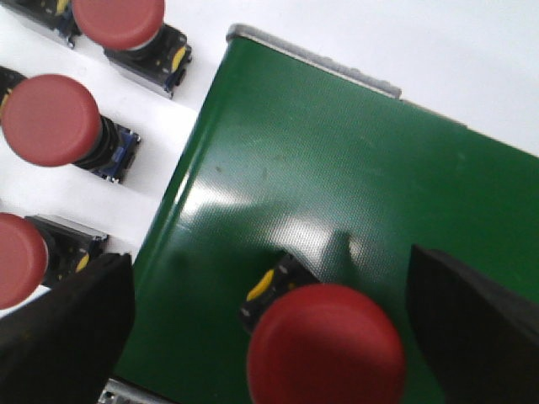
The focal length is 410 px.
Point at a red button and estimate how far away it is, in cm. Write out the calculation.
Pixel: (324, 347)
Opposite edges: (250, 344), (401, 344)
Size in pixels = 401 - 250 = 151 px
Real size: about 3.7 cm
Depth = focal length * real size / size in pixels = 410 * 3.7 / 151 = 10.0 cm
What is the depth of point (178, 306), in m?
0.169
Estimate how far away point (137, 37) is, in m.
0.175
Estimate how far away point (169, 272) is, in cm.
17.0
